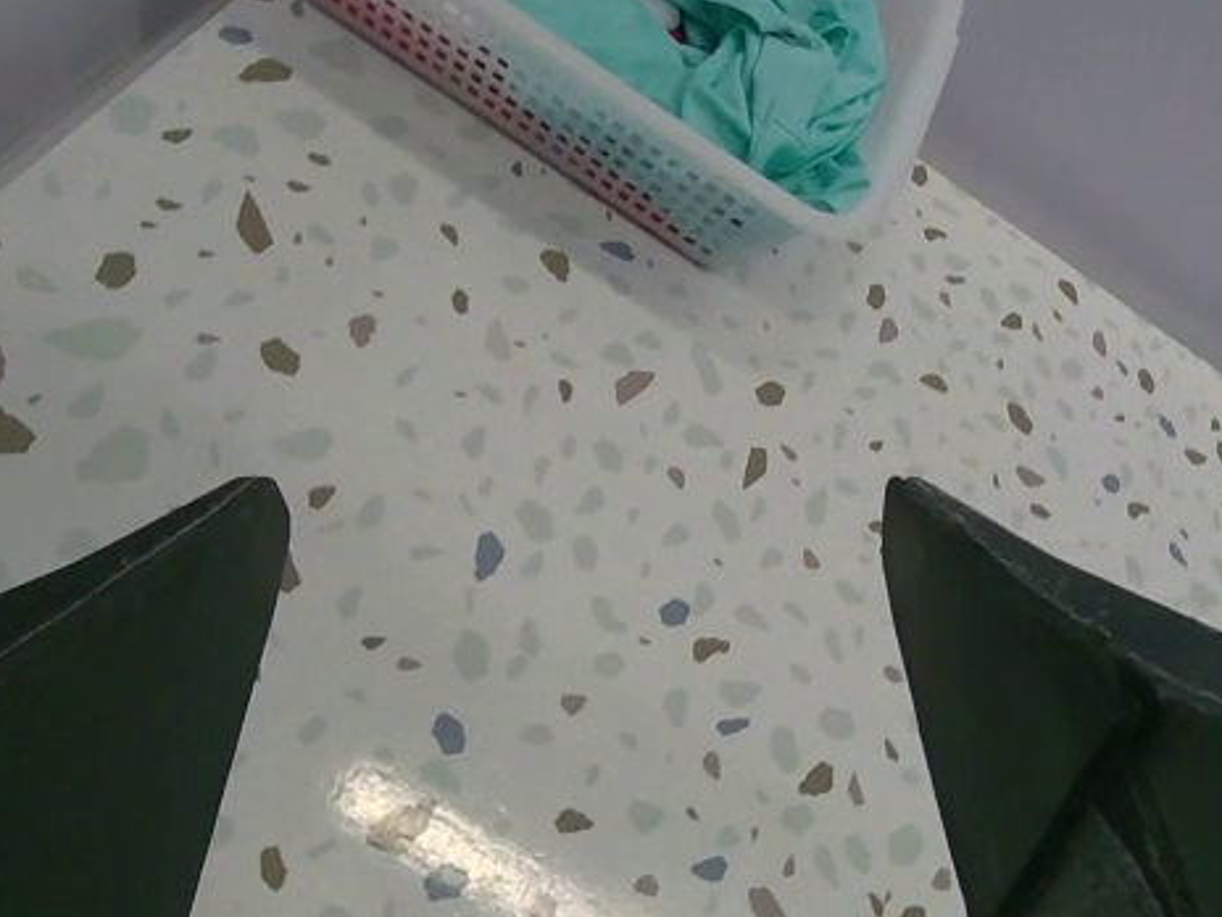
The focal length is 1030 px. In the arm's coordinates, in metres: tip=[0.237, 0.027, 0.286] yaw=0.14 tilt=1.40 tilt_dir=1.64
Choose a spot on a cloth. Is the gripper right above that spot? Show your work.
Cloth: pixel (786, 61)
Spot straight below the gripper: (306, 770)
Gap right in the picture ≈ 0.171 m
Gap up in the picture ≈ 0.327 m
Picture right, in the arm's axes = (cos(yaw), sin(yaw)) = (cos(0.14), sin(0.14)) = (0.990, 0.140)
Picture up, in the arm's axes = (-sin(yaw), cos(yaw)) = (-0.140, 0.990)
Move = gap right × picture right + gap up × picture up = 0.171 × (0.990, 0.140) + 0.327 × (-0.140, 0.990) = (0.124, 0.348) m
Goal = tip + move = (0.237, 0.027) + (0.124, 0.348) = (0.361, 0.375) m
Distance to move = √(0.124² + 0.348²) = 0.369 m
Lined up (within 0.02 m)? 0.369 ≥ 0.02, so no
